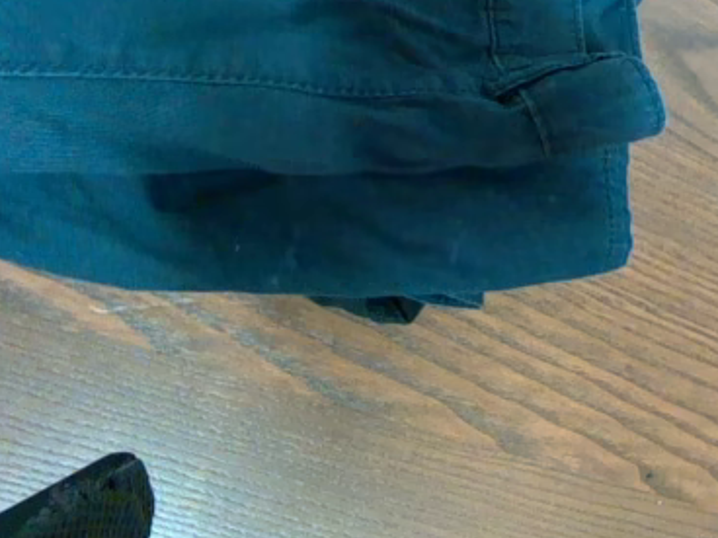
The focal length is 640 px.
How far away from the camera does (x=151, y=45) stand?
0.184 meters

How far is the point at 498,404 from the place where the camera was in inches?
11.90

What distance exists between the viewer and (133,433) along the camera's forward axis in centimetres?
27.4

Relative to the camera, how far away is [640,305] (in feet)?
1.063

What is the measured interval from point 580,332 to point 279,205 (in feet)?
0.604

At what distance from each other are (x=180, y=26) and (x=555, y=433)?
241mm

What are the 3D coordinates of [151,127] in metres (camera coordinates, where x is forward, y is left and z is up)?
(0.186, 0.057, 0.040)

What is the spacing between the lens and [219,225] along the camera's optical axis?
201 mm

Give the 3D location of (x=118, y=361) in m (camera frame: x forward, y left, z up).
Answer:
(0.277, 0.097, -0.038)

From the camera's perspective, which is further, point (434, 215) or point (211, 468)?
point (211, 468)

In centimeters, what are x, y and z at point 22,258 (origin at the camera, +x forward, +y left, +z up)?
(20.5, 10.0, 0.3)

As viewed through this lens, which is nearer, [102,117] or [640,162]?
[102,117]

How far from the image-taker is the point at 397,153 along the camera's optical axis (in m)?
0.195

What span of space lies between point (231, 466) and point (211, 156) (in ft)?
0.476

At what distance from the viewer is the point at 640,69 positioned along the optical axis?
0.191 metres

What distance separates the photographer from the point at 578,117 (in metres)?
0.190

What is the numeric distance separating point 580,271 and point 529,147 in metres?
0.057

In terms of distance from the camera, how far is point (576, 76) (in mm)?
195

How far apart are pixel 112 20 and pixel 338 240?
0.088m

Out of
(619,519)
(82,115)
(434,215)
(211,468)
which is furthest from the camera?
(619,519)

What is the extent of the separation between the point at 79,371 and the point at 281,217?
0.412 ft

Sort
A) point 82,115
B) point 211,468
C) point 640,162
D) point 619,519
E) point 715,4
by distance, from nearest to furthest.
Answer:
1. point 82,115
2. point 211,468
3. point 619,519
4. point 640,162
5. point 715,4

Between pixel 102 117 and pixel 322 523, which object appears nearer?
pixel 102 117
